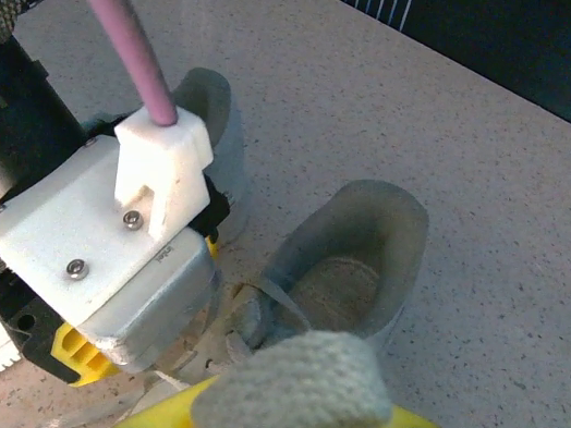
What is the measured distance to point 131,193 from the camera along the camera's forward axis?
4.86 inches

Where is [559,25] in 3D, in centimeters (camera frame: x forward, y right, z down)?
(41.6, 25.7, -17.7)

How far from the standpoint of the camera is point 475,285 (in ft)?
1.031

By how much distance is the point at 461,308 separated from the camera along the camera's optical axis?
0.989 feet

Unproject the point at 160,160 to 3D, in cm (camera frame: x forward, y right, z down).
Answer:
(11.1, -3.3, -1.4)

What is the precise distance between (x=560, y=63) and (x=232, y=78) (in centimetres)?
32.4

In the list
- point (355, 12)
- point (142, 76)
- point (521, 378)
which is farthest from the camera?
point (355, 12)

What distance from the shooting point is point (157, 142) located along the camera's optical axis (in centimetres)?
11.1

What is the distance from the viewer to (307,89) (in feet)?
1.468

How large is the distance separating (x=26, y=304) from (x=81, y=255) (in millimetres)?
59

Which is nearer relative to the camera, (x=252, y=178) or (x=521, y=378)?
(x=521, y=378)

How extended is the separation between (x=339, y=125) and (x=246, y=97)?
9.8cm

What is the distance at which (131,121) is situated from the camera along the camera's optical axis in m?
0.114

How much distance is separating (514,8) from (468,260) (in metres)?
0.277

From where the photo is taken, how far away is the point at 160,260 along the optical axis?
0.119 meters

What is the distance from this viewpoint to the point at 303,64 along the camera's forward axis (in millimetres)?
476

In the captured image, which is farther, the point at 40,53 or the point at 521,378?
the point at 40,53

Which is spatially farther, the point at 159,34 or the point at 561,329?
the point at 159,34

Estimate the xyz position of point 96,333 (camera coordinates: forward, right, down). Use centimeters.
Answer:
(10.9, -5.0, 3.2)

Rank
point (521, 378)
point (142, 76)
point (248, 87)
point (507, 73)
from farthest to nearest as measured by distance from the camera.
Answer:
point (507, 73) > point (248, 87) > point (521, 378) > point (142, 76)

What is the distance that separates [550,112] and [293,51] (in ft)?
0.920

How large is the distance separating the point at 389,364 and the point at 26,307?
0.211 meters

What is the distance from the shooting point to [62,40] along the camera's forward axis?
0.473m
